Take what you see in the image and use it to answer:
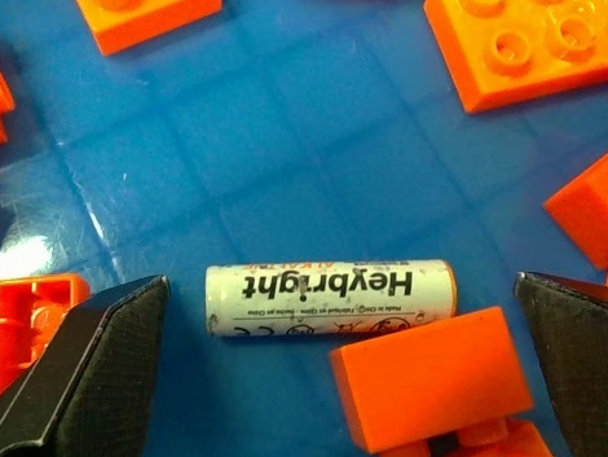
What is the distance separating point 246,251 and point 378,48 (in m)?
0.061

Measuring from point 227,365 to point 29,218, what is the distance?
5.4 centimetres

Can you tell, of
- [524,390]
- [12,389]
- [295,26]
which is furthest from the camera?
[295,26]

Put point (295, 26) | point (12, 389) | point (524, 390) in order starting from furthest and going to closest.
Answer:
point (295, 26) → point (524, 390) → point (12, 389)

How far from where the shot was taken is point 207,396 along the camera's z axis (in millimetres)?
101

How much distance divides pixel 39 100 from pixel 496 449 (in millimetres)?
122

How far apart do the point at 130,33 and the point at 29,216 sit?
4.8cm

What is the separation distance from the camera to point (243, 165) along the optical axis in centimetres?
11.8

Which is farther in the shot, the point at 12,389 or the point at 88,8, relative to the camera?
the point at 88,8

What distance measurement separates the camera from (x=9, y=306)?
92mm

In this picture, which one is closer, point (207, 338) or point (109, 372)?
point (109, 372)

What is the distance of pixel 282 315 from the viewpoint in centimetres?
10.0

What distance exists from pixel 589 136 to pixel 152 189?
105 mm

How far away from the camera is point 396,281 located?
4.06 inches

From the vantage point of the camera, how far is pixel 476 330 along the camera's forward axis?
99 mm

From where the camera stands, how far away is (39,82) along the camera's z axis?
4.57 inches

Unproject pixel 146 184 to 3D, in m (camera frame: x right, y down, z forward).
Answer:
(-0.035, -0.010, 0.114)

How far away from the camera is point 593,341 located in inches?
3.16

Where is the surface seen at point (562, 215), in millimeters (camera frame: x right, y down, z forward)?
(59, -3, 121)

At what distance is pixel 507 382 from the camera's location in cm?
9.7

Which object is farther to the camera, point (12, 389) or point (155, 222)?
point (155, 222)

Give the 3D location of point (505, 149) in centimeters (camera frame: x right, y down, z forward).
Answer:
(4.8, -1.9, 12.7)

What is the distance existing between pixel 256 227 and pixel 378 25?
2.41 inches
